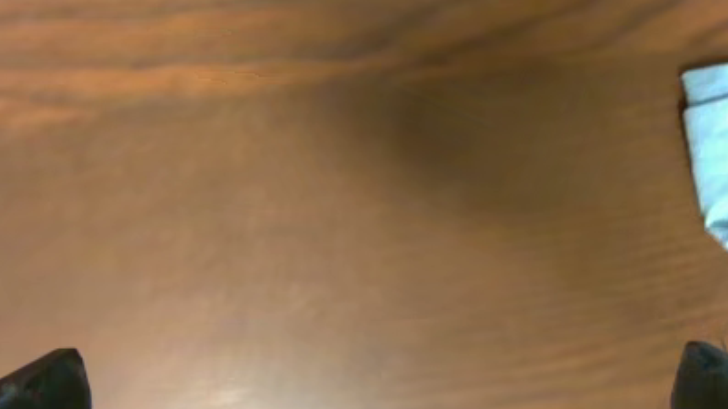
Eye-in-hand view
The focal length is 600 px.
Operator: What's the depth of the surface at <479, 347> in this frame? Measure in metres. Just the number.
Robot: 0.260
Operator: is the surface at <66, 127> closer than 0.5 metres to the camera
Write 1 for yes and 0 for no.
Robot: 1
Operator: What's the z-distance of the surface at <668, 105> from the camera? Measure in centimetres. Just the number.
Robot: 27.1
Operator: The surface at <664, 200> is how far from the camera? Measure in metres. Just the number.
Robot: 0.266
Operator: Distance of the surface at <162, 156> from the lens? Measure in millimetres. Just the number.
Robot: 273
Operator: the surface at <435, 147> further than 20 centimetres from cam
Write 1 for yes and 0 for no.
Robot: 1
